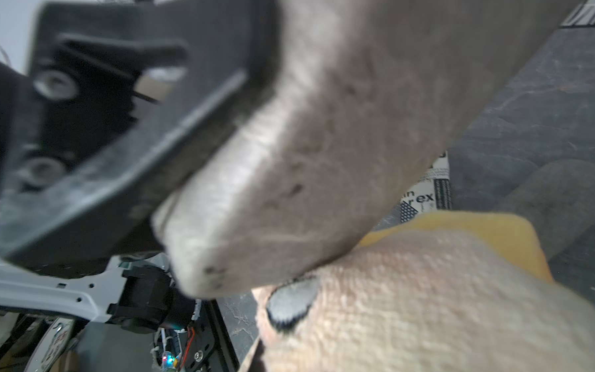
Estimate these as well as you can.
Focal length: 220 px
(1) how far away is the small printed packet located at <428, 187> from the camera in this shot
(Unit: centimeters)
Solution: 29.7
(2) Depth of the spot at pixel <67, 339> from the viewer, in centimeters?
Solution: 59.2
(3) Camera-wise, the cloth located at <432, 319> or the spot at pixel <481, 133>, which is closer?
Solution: cloth located at <432, 319>
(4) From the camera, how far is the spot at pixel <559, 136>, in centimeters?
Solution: 28.3
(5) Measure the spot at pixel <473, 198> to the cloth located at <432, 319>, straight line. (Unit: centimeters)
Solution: 32.4
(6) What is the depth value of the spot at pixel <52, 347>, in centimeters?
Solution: 63.6
